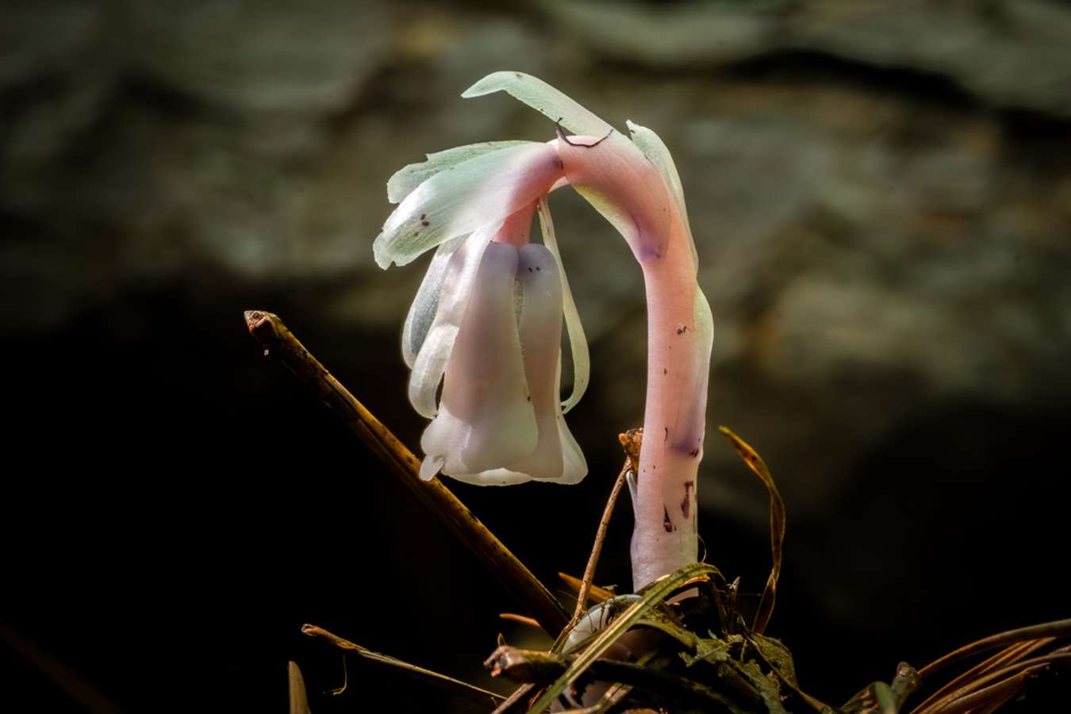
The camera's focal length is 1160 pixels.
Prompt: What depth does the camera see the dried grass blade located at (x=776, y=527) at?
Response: ~9.7 centimeters

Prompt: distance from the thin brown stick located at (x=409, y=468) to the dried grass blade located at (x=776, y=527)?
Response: ~3.2 centimeters

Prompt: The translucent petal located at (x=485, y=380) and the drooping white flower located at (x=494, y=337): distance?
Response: ~0.3 centimeters

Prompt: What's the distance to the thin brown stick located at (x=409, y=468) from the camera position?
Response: ~8.7 centimeters

